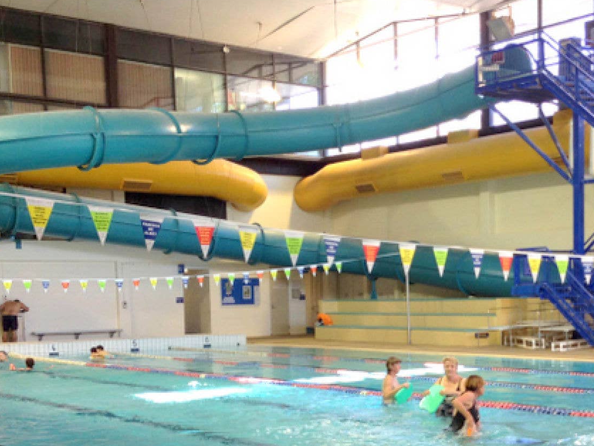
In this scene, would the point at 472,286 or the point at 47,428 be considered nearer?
the point at 47,428

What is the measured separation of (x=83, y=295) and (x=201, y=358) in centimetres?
504

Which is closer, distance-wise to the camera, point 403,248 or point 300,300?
point 403,248

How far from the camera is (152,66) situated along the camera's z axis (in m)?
21.1

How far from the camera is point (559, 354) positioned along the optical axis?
14.3m

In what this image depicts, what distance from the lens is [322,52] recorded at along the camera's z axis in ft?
76.9

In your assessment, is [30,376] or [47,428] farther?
[30,376]

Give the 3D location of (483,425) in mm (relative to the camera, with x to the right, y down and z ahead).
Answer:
(1792, 1942, 7947)

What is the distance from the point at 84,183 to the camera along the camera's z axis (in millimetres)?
18683

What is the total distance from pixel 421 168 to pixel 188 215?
18.5 feet

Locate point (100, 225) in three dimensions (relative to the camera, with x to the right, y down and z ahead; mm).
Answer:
(-2863, 31, 12063)

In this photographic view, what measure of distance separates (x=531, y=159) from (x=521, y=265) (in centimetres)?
245

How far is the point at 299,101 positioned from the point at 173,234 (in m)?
6.55

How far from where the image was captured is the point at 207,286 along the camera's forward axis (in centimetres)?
2226

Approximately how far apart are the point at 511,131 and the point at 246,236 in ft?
25.1

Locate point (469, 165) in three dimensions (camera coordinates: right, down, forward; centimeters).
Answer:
(386, -128, 1857)

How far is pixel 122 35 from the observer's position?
20.7 m

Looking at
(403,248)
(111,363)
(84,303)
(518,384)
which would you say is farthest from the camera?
(84,303)

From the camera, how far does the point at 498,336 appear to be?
16.9 metres

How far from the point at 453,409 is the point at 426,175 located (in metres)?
11.9

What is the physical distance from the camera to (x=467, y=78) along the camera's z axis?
46.6 ft

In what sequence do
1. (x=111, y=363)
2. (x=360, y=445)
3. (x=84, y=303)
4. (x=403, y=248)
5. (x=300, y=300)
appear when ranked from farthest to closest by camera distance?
(x=300, y=300) > (x=84, y=303) > (x=111, y=363) > (x=403, y=248) > (x=360, y=445)

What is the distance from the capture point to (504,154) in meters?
17.8
